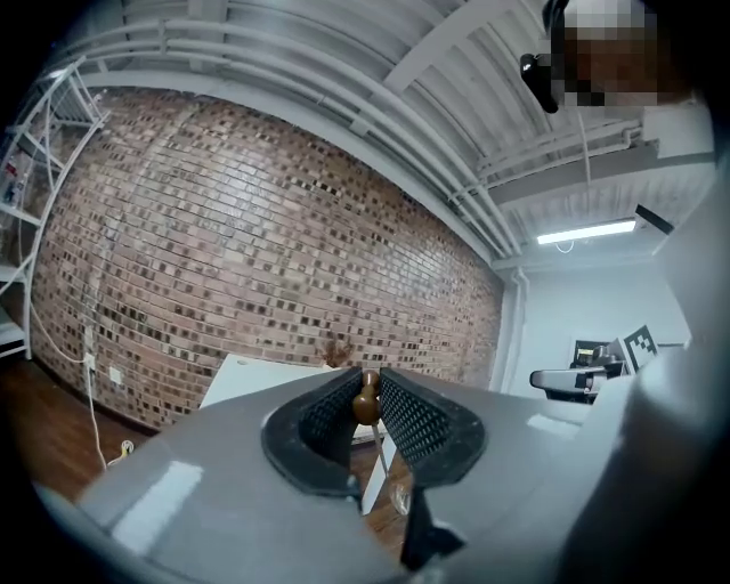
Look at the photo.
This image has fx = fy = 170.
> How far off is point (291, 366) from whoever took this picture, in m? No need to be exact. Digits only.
0.9
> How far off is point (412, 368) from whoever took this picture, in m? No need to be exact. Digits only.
1.5
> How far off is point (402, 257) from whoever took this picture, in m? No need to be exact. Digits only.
1.4
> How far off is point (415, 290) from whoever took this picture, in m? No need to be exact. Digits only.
1.5
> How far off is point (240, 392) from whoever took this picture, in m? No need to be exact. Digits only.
0.5
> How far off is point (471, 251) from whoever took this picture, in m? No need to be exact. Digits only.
2.1
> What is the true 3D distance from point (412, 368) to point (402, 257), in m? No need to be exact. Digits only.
1.0
